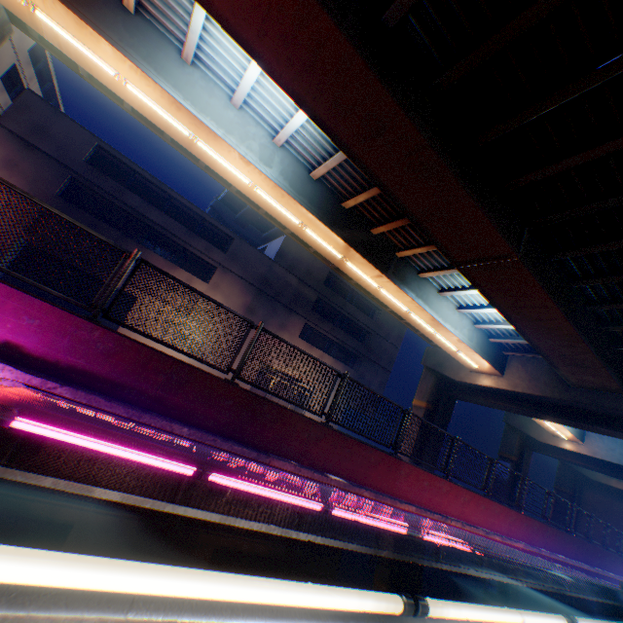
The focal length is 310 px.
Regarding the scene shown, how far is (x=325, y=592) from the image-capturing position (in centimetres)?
140

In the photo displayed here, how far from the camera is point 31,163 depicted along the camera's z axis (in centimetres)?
1988

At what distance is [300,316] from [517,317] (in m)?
19.9

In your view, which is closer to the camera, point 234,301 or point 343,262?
point 343,262

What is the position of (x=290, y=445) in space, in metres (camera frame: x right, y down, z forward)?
(-0.41, 2.63, 6.12)

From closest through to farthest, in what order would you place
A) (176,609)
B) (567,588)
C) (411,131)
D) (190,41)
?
(176,609) → (567,588) → (411,131) → (190,41)

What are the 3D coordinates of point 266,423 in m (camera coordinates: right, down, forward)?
(-0.85, 2.11, 5.86)

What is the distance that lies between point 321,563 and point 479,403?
78.1 feet

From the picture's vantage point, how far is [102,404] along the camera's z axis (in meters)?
4.34

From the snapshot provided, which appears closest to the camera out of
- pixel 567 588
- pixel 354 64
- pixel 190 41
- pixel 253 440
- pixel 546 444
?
pixel 567 588

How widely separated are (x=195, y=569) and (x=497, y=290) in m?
12.7

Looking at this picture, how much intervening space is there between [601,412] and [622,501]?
2999cm

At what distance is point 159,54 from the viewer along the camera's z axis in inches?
365

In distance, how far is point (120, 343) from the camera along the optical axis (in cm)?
464

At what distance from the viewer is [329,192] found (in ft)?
41.0

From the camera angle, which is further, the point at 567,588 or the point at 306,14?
the point at 306,14

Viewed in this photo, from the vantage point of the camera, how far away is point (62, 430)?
3.50 m

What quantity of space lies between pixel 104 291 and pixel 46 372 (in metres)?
1.45

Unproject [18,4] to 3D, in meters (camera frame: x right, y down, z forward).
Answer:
(-8.23, -8.61, 8.73)

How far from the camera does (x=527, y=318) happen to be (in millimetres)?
12289

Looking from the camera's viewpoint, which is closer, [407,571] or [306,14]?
[407,571]

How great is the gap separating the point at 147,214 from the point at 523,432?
37.9m

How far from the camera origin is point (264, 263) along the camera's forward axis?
28.2m
